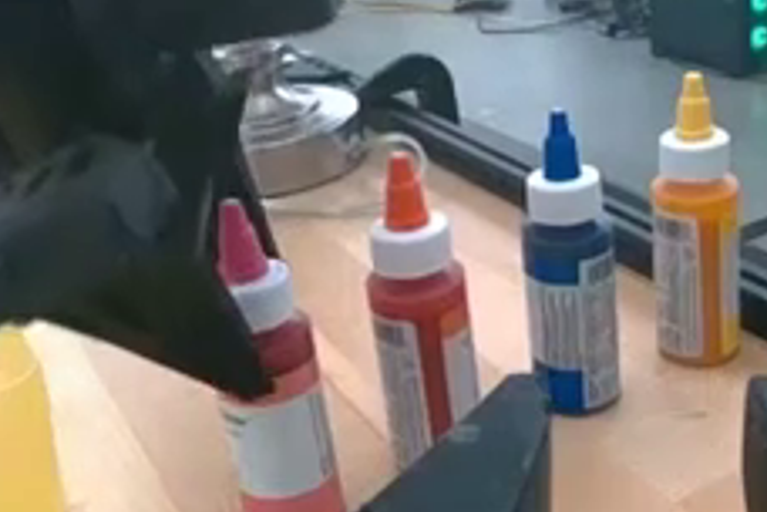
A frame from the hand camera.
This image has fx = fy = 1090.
If the robot turns its camera a little to the left, does the blue bottle at column 576, row 281 move toward the middle of the view?
A) yes
B) no
B) no
Would someone who claims the blue bottle at column 576, row 281 lies right of the image centre be mistaken?
A) yes
B) no
B) no
